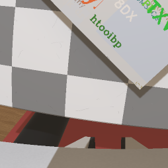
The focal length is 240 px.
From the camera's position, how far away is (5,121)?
3.543 feet

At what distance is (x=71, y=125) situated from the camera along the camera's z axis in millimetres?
892

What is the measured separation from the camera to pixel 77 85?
0.716 feet

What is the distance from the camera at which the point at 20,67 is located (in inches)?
8.72

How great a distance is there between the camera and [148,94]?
211mm

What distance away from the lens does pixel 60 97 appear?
22.5 cm

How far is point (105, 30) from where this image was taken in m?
0.177
